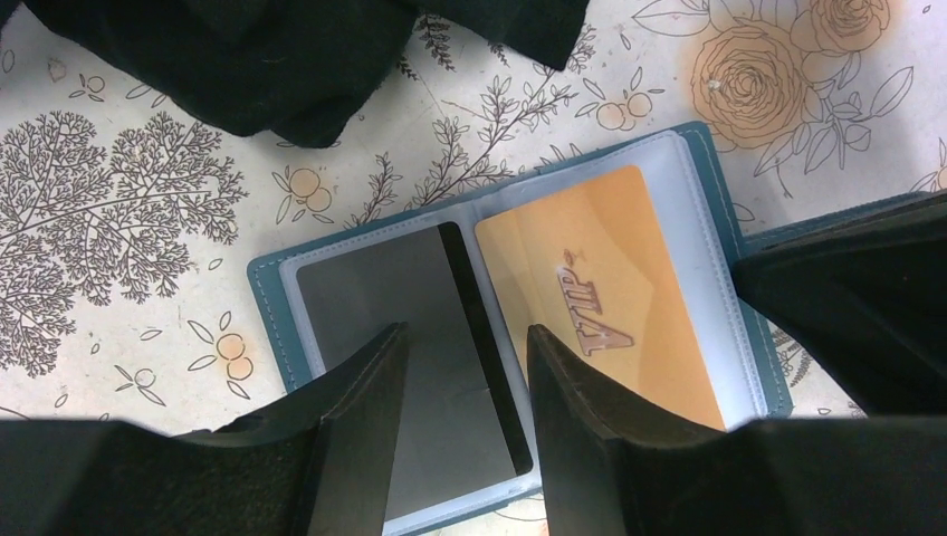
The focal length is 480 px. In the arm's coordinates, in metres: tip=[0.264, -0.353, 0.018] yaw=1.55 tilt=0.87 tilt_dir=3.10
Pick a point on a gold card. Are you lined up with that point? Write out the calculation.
Gold card: at (580, 268)
Spot straight below the gripper: (468, 331)
Offset right in the image ≈ 0.033 m
Offset up in the image ≈ 0.021 m
Image right, in the arm's axes = (cos(yaw), sin(yaw)) = (cos(1.55), sin(1.55)) = (0.021, 1.000)
Image up, in the arm's axes = (-sin(yaw), cos(yaw)) = (-1.000, 0.021)
Move = offset right * image right + offset up * image up = 0.033 * (0.021, 1.000) + 0.021 * (-1.000, 0.021) = (-0.020, 0.033) m
Target = tip + move = (0.264, -0.353) + (-0.020, 0.033) = (0.244, -0.320) m
Length of the move = sqrt((-0.020)^2 + 0.033^2) = 0.039 m
Lined up (within 0.02 m)? 0.039 >= 0.02, so no
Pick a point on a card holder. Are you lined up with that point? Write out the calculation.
Card holder: at (672, 156)
Spot straight below the gripper: (468, 331)
Offset right in the image ≈ 0.064 m
Offset up in the image ≈ 0.056 m
Image right, in the arm's axes = (cos(yaw), sin(yaw)) = (cos(1.55), sin(1.55)) = (0.021, 1.000)
Image up, in the arm's axes = (-sin(yaw), cos(yaw)) = (-1.000, 0.021)
Move = offset right * image right + offset up * image up = 0.064 * (0.021, 1.000) + 0.056 * (-1.000, 0.021) = (-0.055, 0.065) m
Target = tip + move = (0.264, -0.353) + (-0.055, 0.065) = (0.209, -0.288) m
Length of the move = sqrt((-0.055)^2 + 0.065^2) = 0.085 m
Lined up (within 0.02 m)? 0.085 >= 0.02, so no
